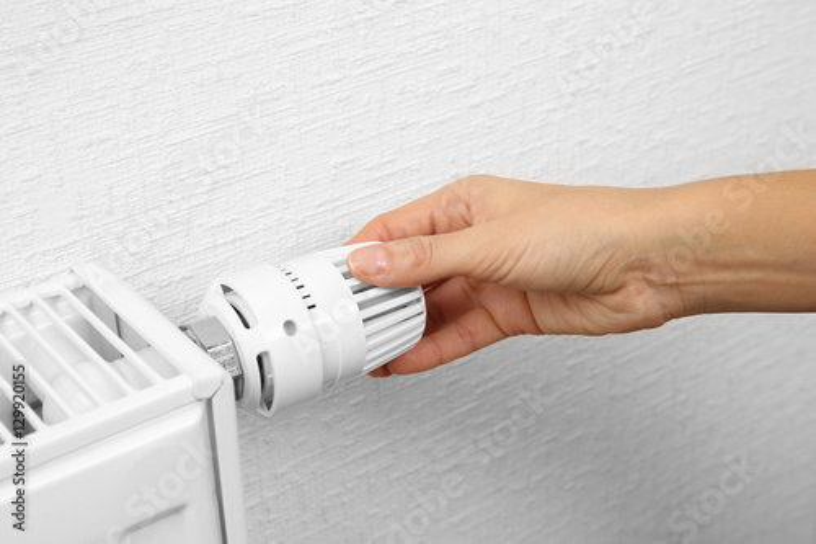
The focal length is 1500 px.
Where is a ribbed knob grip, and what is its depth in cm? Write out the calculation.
Pixel: (385, 317)
Opposite edges: (348, 250), (403, 352)
Apparent size = sqrt((403 - 348)**2 + (352 - 250)**2) = 116 px
Actual size ~ 4.6 cm
Distance = focal length * actual size / apparent size = 1500 * 4.6 / 116 = 59.5 cm
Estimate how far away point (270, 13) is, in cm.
60.8
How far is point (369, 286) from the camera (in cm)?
59.0
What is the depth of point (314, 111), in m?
0.634
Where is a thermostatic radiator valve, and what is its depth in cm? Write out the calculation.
Pixel: (302, 327)
Opposite edges: (195, 340), (423, 311)
Apparent size = sqrt((423 - 195)**2 + (340 - 311)**2) = 230 px
Actual size ~ 8.6 cm
Distance = focal length * actual size / apparent size = 1500 * 8.6 / 230 = 56.1 cm
